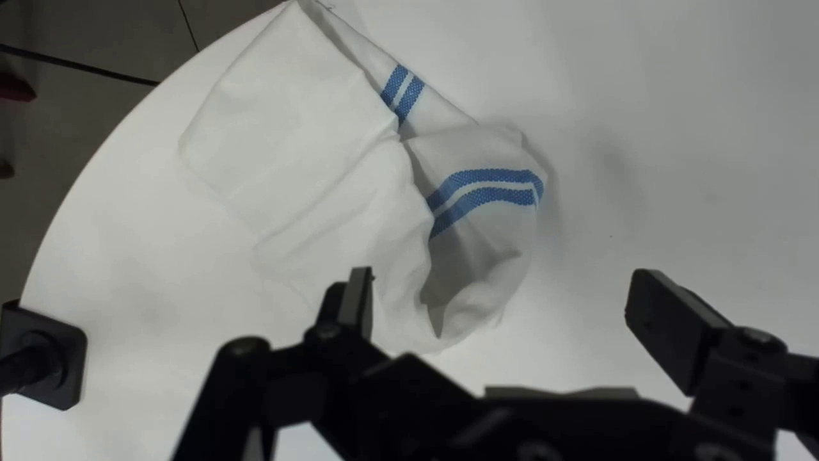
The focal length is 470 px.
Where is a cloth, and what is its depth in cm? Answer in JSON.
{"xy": [368, 180], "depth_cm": 32.3}
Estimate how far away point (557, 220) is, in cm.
31.6
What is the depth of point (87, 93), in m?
1.21
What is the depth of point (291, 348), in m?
0.12
